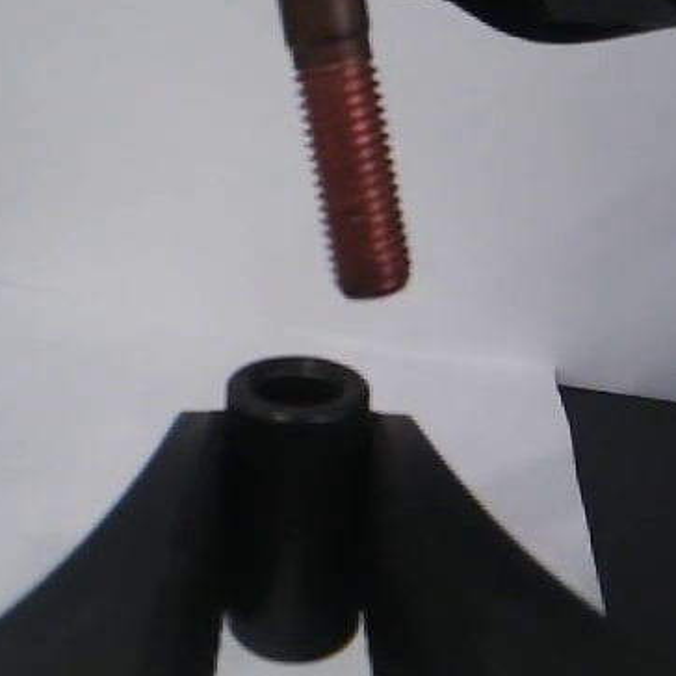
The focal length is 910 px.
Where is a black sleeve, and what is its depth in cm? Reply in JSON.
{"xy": [294, 528], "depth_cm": 10.4}
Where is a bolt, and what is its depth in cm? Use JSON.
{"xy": [344, 127], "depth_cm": 10.7}
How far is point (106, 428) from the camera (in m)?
0.601
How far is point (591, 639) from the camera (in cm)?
7.0
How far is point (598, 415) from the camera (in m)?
0.662
